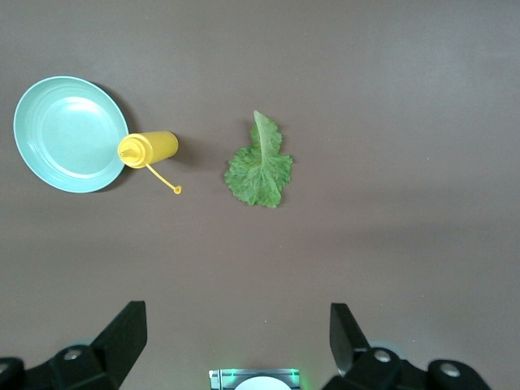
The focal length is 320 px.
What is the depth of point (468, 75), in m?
0.532
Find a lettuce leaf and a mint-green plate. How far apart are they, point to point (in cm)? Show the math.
Lettuce leaf: at (257, 176), depth ≈ 56.4 cm
Mint-green plate: at (69, 125), depth ≈ 55.5 cm
Offset in the image plane ≈ 34.6 cm
Depth offset = 56.4 - 55.5 = 0.9 cm
Straight-line distance = √(offset in the image plane² + depth offset²) = √(34.6² + 0.9²) = 34.6 cm
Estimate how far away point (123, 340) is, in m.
0.125
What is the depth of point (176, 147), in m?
0.555
